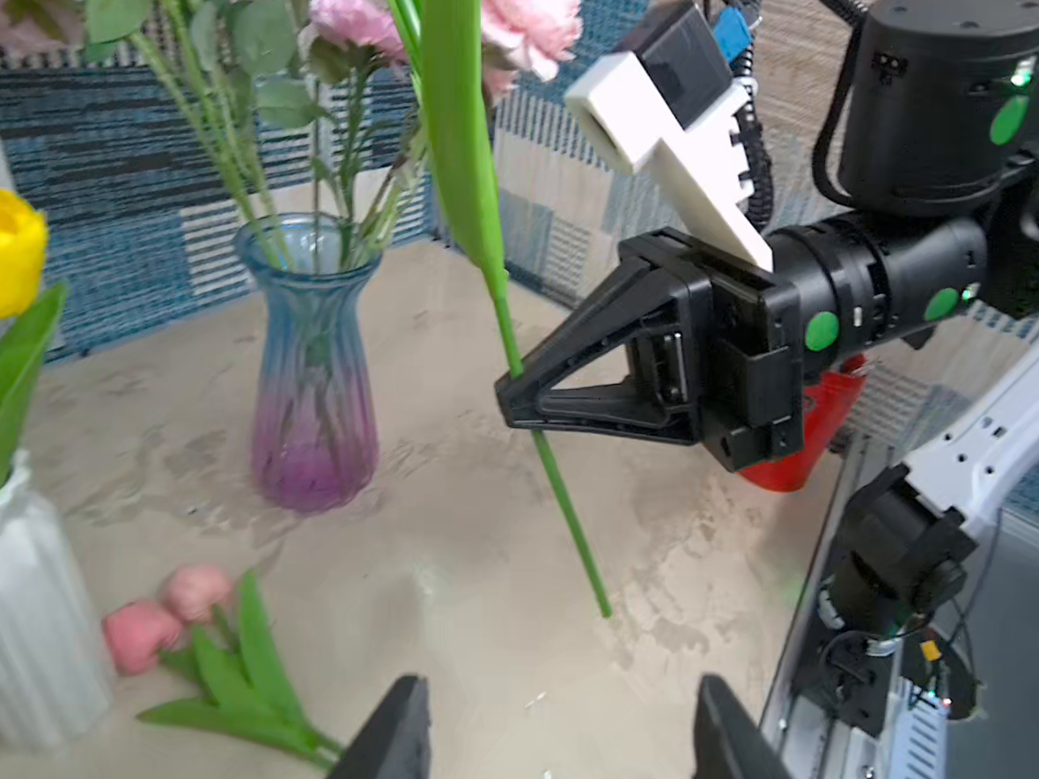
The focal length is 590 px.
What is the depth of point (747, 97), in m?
0.208
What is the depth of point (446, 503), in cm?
55.4
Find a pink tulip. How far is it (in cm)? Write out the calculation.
Pixel: (144, 631)
Opposite edges: (125, 605), (157, 660)
Size in pixels = √((157 - 125)² + (660 - 605)²) = 64 px
Actual size ≈ 3.9 cm
Distance = focal length · actual size / size in pixels = 590 · 3.9 / 64 = 36.0 cm
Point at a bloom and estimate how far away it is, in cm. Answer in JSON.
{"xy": [532, 0], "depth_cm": 32.2}
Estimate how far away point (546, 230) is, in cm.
95.0
